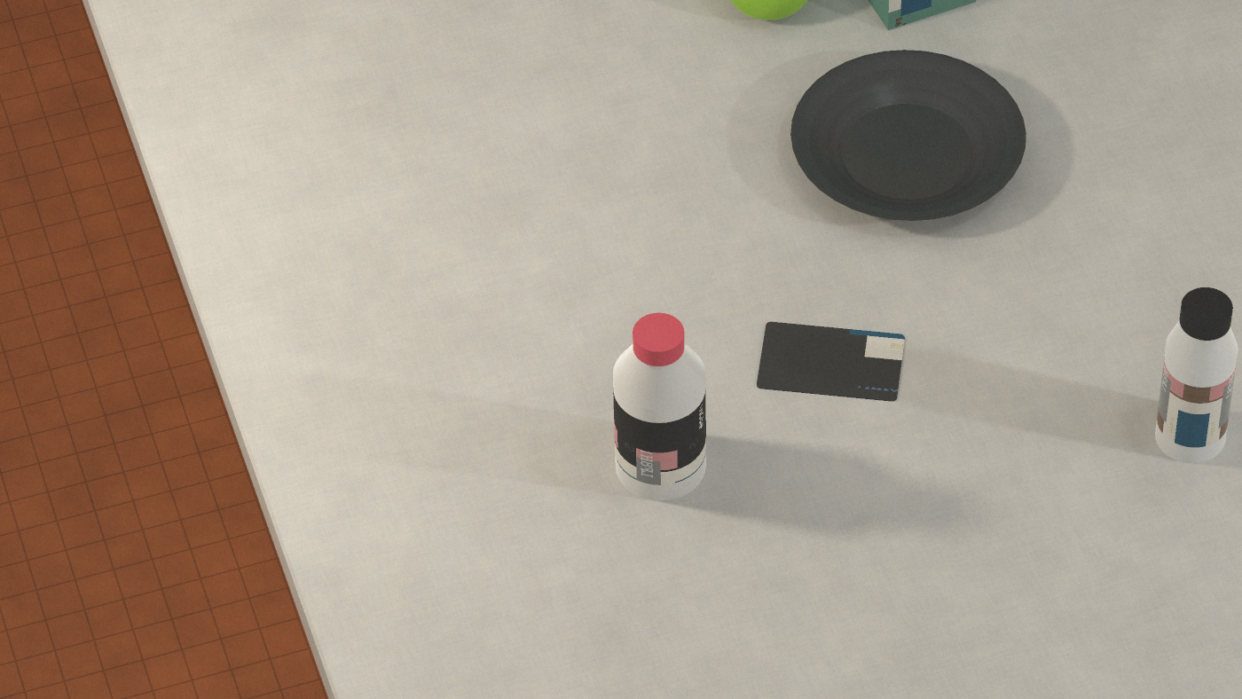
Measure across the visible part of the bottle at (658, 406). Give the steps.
True size ≈ 5.4 cm
Opposite edges: (614, 406), (705, 406)
Size in pixels = 705 - 614 = 91 px
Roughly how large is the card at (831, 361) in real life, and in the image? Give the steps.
True size ≈ 8.6 cm
Opposite edges: (761, 354), (900, 368)
Size in pixels = sqrt((900 - 761)^2 + (368 - 354)^2) = 140 px
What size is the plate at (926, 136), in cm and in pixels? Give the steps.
True size ≈ 14.8 cm
Opposite edges: (791, 128), (1024, 142)
Size in pixels = sqrt((1024 - 791)^2 + (142 - 128)^2) = 233 px
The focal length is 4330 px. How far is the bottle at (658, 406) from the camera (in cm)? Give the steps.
Depth = focal length * true size / size in pixels = 4330 * 5.4 / 91 = 256.9 cm
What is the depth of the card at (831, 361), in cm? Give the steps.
Depth = focal length * true size / size in pixels = 4330 * 8.6 / 140 = 266.0 cm
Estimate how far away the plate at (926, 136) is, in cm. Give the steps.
Depth = focal length * true size / size in pixels = 4330 * 14.8 / 233 = 275.0 cm
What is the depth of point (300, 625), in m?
3.579
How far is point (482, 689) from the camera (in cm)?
249.3
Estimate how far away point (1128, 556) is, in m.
2.547
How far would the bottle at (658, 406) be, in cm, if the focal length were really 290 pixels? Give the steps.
Depth = focal length * true size / size in pixels = 290 * 5.4 / 91 = 17.2 cm
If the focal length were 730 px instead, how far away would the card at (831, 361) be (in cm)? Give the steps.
Depth = focal length * true size / size in pixels = 730 * 8.6 / 140 = 44.8 cm
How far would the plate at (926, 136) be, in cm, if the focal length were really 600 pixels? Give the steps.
Depth = focal length * true size / size in pixels = 600 * 14.8 / 233 = 38.1 cm
